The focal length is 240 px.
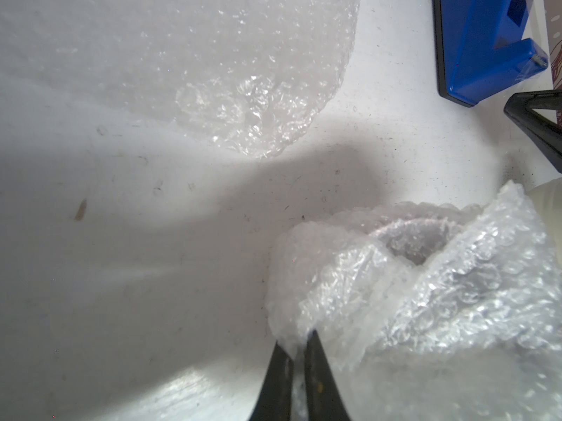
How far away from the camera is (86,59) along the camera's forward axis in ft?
0.331

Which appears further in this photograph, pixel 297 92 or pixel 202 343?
pixel 297 92

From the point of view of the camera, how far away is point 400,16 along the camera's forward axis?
0.200m

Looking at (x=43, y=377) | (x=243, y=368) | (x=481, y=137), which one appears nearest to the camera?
(x=43, y=377)

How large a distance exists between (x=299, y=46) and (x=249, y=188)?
9.1 centimetres

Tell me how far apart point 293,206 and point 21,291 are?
0.117 m

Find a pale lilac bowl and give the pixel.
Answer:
[416,241]

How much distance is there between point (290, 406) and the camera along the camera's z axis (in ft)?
0.216

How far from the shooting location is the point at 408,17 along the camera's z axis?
20.6cm

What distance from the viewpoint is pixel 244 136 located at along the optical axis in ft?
0.421

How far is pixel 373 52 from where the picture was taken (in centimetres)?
18.0

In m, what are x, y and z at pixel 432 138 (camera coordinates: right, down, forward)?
(0.144, -0.064, 0.212)

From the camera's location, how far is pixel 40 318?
0.307 feet

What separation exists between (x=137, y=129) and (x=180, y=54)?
4.0cm

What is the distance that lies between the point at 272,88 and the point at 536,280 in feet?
0.526

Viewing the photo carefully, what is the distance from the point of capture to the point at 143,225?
0.355 ft

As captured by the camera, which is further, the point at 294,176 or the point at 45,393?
the point at 294,176

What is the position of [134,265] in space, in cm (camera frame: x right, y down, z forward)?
(-6.3, 2.2, 10.7)
